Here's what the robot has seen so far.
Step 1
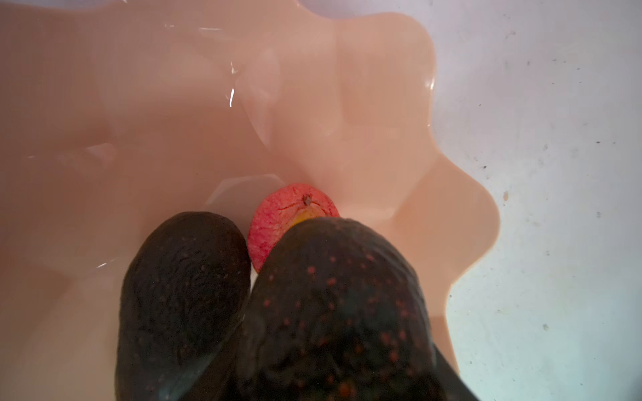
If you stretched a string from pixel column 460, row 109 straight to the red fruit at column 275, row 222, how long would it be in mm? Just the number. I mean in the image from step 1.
186
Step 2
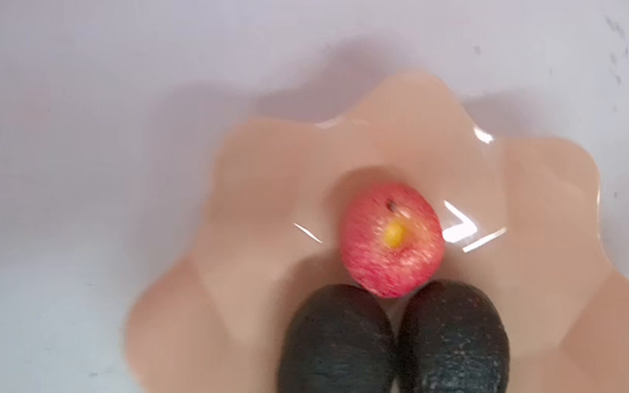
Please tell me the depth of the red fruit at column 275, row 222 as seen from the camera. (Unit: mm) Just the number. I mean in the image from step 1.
115
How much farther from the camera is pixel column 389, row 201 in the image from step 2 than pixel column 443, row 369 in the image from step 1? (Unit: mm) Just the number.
206
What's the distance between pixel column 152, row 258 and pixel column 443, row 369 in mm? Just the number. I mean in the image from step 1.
120
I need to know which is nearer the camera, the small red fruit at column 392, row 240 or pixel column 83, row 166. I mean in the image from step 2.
small red fruit at column 392, row 240
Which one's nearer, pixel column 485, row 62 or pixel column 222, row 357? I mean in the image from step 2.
pixel column 222, row 357
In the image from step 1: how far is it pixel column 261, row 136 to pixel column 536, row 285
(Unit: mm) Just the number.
288
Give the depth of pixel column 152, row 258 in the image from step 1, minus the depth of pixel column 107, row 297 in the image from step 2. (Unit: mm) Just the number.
-203
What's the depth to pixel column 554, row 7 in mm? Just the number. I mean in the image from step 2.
375
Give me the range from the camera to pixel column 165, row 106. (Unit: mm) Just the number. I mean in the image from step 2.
344
